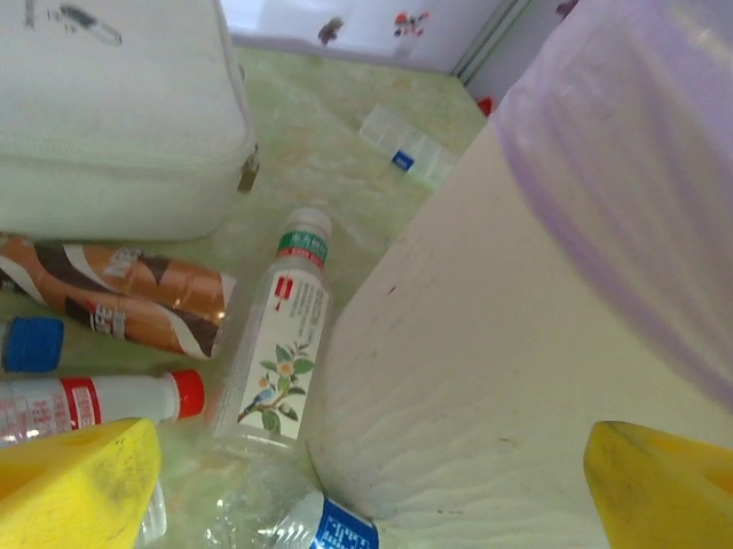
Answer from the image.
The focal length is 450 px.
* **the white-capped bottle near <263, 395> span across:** 0.052 m
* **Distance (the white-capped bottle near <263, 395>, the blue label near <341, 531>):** 0.088 m
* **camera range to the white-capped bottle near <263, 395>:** 0.268 m
